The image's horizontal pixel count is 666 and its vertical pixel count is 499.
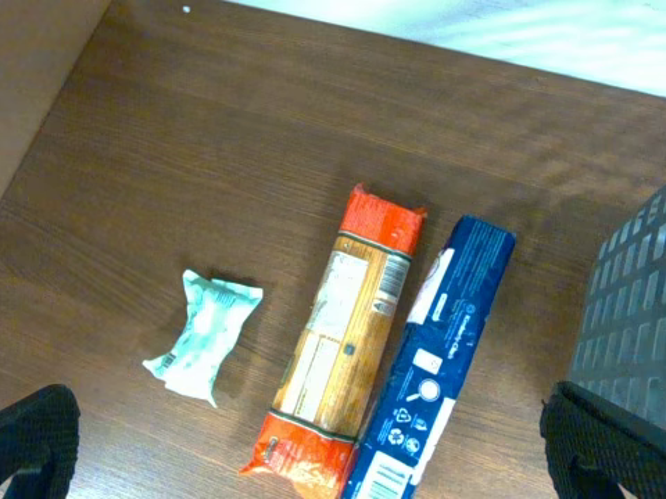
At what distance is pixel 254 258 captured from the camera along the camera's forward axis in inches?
19.27

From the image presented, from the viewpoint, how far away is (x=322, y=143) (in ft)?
1.72

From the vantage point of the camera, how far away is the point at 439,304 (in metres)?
0.39

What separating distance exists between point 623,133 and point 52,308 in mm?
661

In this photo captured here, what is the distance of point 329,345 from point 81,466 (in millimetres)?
346

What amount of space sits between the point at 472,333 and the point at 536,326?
10.3 centimetres

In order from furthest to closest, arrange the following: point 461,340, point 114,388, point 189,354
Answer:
point 114,388 > point 189,354 > point 461,340

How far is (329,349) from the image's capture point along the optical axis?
1.388 ft

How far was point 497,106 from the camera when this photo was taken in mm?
518

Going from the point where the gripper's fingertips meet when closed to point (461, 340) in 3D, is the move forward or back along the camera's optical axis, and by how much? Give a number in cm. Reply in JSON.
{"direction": "forward", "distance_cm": 28.8}

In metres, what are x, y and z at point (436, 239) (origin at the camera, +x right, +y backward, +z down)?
(0.109, -0.480, -0.011)

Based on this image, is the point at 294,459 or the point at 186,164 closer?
the point at 294,459

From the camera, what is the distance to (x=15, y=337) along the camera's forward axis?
0.49 meters

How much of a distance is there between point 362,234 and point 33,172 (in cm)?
41.4

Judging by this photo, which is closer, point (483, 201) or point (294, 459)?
point (294, 459)

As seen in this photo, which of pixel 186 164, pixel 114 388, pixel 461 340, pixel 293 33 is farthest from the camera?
pixel 293 33

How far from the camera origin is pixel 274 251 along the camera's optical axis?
0.49 metres

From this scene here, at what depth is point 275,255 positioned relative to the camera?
489 millimetres

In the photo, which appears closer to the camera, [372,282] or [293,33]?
[372,282]

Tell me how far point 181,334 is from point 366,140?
0.960 feet

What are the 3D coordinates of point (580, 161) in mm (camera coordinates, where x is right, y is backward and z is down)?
(270, -491, -96)

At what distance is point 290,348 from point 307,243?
113 mm

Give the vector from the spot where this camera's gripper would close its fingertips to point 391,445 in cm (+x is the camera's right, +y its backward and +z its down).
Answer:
(4.9, -26.4, 12.3)

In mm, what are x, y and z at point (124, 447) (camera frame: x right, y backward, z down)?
(-209, -445, 198)

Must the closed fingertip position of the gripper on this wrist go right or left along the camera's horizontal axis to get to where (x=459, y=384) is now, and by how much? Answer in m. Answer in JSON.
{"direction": "right", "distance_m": 0.108}

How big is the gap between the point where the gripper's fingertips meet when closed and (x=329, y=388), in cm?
33.2

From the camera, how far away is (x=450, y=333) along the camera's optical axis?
15.13 inches
